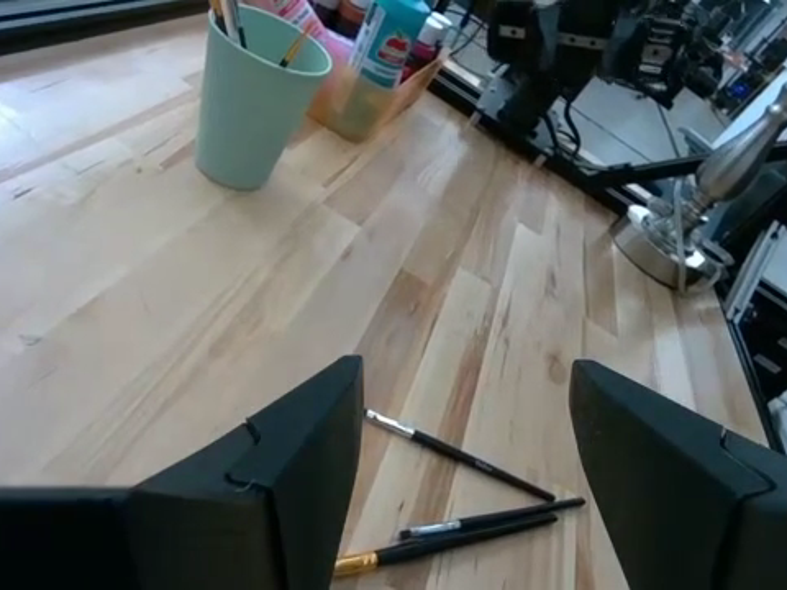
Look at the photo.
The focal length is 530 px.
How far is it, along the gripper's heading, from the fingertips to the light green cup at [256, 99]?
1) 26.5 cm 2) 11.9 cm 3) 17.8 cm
1

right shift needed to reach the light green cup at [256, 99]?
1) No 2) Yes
1

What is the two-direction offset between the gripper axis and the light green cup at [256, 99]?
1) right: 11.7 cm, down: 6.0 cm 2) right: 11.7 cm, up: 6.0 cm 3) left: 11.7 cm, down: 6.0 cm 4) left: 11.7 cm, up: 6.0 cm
4

